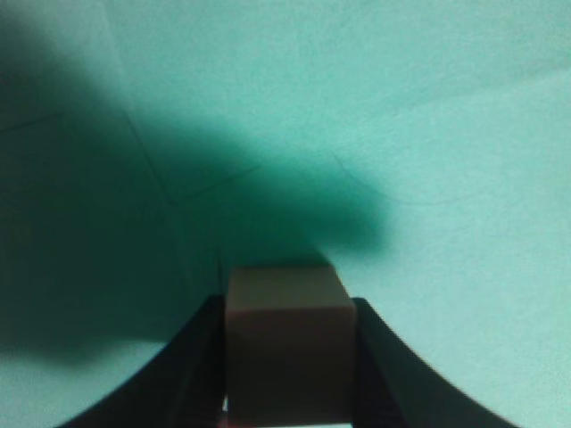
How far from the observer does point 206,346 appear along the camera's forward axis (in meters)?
0.088

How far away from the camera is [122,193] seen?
0.121m

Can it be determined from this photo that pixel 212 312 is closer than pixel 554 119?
Yes

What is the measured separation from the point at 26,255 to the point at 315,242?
0.080 m

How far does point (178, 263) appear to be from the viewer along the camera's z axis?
0.126 m

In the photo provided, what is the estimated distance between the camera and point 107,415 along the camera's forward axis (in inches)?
2.62

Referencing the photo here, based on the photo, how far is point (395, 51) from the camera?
4.70 inches

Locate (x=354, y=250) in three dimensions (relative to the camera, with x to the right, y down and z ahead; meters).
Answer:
(0.020, 0.015, 0.128)

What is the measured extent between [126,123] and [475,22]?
0.098m

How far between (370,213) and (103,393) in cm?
9.5

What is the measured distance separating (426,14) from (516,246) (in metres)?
0.072

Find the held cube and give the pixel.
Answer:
[287,343]

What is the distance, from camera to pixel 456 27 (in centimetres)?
11.9

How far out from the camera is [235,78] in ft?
0.388

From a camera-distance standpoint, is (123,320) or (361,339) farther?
(123,320)

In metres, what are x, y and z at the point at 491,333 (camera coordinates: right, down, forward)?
(0.063, 0.042, 0.136)

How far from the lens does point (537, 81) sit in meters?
0.123
